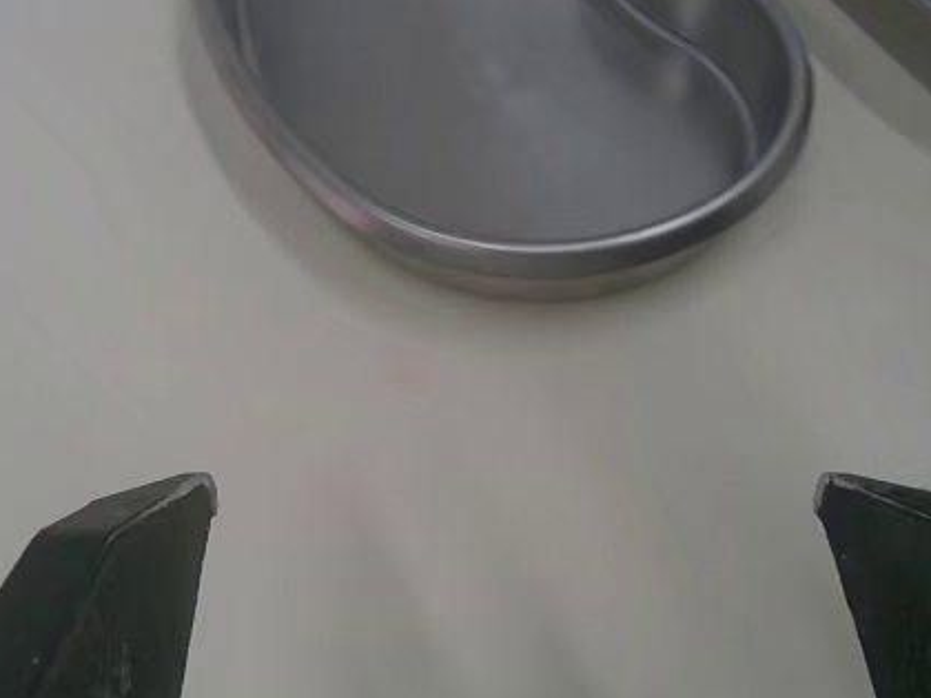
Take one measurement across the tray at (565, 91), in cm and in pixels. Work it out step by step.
True span ≈ 12.2 cm
Edge pixels: (231, 91), (810, 91)
Span in pixels = 810 - 231 = 579 px
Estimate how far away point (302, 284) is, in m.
0.189
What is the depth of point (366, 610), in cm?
15.8
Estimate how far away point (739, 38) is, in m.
0.197
